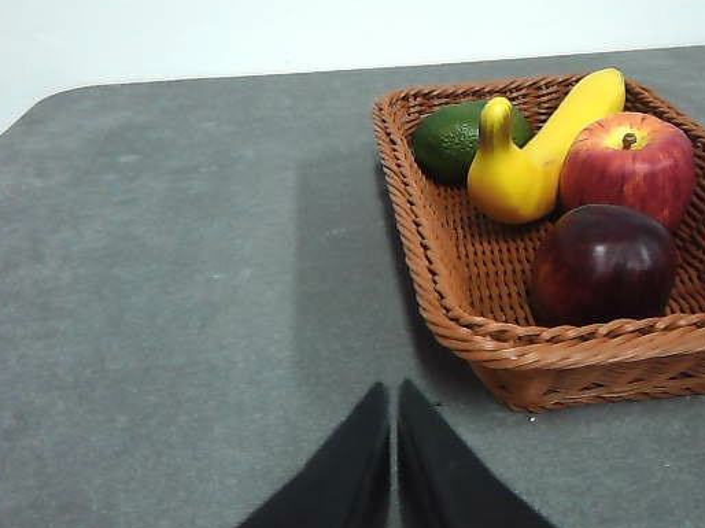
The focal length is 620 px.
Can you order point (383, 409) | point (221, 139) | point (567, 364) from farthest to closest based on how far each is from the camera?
point (221, 139), point (567, 364), point (383, 409)

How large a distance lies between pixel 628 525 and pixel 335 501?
188 millimetres

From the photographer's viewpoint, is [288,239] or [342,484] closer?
[342,484]

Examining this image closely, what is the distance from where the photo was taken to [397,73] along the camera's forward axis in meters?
0.69

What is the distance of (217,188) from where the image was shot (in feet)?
1.57

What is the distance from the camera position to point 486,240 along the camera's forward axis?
37.2 centimetres

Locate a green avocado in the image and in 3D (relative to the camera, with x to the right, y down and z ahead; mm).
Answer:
(454, 137), at (68, -84, 407)

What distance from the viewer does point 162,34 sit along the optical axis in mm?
672

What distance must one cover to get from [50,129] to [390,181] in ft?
1.36

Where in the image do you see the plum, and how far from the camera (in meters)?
(605,264), 0.258 meters

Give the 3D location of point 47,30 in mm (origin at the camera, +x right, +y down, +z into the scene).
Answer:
(-313, -241, 662)

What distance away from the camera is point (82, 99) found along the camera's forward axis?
0.67 metres

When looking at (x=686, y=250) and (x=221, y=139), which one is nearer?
(x=686, y=250)

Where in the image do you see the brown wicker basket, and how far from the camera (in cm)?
[446,280], 25.1 cm

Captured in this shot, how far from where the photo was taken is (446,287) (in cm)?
24.5

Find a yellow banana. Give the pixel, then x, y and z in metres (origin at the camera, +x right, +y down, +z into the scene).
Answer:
[535, 155], at (0.106, -0.063, 0.355)

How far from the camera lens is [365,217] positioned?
1.402ft

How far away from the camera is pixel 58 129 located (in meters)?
0.60

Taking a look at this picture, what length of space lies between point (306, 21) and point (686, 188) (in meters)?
0.48

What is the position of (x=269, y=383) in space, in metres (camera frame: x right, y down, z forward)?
(-0.039, 0.057, 0.301)

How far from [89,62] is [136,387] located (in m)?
0.50

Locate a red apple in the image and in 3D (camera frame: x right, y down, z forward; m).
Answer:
[630,166], at (0.142, -0.050, 0.311)
